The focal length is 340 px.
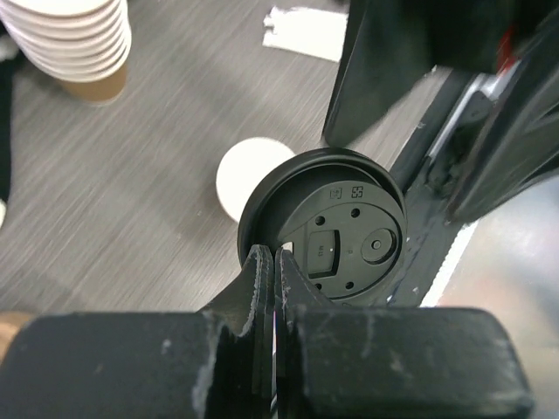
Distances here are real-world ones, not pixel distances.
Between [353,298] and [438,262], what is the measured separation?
0.39 m

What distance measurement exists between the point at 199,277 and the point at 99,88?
0.22m

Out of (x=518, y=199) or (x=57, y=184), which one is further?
(x=518, y=199)

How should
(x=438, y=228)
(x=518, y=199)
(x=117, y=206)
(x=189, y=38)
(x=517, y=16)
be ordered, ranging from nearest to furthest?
(x=517, y=16)
(x=117, y=206)
(x=189, y=38)
(x=438, y=228)
(x=518, y=199)

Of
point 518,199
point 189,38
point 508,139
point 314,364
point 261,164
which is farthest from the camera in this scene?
point 518,199

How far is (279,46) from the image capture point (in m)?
0.46

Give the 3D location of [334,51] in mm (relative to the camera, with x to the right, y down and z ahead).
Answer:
(76, -226, 480)

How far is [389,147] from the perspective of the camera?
1.632 feet

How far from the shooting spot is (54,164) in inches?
14.11

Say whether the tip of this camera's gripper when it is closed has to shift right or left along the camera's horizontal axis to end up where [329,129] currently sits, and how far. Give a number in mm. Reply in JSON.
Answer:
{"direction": "right", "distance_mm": 28}

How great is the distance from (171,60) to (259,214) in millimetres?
338

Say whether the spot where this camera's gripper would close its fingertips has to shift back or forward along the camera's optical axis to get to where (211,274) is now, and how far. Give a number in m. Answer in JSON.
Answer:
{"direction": "forward", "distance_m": 0.249}

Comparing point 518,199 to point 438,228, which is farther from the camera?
point 518,199

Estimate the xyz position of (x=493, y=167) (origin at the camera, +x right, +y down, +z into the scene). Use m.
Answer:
(0.067, -0.014, 0.107)

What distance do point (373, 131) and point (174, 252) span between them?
1.044ft

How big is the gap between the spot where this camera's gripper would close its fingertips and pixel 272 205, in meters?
0.02

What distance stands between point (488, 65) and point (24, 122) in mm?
413

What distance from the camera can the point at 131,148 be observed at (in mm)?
385

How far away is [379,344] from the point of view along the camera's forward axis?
0.03m

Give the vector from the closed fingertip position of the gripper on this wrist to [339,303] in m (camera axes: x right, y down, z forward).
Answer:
(0.032, 0.027, 0.017)

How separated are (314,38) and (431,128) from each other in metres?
0.23

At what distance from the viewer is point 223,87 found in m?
0.43

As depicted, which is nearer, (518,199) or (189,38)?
(189,38)

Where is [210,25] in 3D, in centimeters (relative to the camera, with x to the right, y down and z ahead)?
(-8.8, -23.4, 43.0)

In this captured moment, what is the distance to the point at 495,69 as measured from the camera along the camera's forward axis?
0.516 ft

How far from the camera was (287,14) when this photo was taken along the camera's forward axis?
46.2 cm

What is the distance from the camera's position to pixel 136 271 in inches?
14.69
